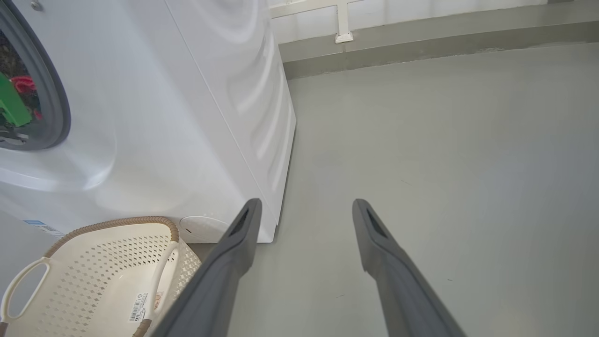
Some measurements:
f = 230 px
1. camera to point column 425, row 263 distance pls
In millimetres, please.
410 mm
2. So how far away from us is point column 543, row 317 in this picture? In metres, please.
0.320 m
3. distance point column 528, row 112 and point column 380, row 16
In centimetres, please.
74.2 cm
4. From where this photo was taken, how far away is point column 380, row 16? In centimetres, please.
100.5 cm
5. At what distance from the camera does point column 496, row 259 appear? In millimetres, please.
386 mm
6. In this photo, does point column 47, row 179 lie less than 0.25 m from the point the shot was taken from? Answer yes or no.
No
